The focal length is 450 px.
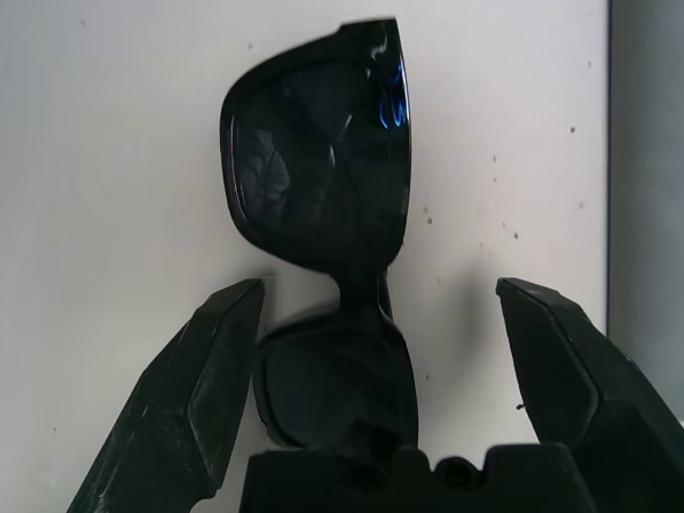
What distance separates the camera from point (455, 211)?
0.509 feet

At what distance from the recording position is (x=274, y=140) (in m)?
0.13

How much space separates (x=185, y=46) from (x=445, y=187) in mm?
90

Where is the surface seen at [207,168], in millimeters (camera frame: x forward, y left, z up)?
(135, 40, 26)

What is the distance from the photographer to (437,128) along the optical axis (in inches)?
5.72

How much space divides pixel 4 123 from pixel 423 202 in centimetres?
12.5

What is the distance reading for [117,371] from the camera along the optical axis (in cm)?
14.9

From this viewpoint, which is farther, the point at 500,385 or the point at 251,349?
the point at 500,385

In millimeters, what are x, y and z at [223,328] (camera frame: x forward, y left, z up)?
(96, 25, -15)

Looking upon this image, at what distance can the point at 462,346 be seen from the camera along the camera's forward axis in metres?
0.17

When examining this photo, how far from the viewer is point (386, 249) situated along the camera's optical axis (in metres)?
0.13

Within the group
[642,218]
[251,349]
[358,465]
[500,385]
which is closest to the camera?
[358,465]

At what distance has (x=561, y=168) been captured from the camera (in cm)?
15.8

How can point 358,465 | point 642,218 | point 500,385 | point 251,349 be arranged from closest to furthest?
point 358,465 → point 251,349 → point 642,218 → point 500,385

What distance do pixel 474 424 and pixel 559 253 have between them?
0.08 m

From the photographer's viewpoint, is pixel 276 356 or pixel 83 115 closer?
pixel 83 115

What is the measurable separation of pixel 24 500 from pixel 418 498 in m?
0.17

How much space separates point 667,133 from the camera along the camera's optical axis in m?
0.13

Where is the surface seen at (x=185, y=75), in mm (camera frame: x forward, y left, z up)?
(126, 44, 51)

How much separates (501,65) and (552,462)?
123mm

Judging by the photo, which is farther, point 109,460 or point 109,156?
point 109,156

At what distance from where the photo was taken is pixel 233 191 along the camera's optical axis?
13.2 cm

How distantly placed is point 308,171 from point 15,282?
0.10m
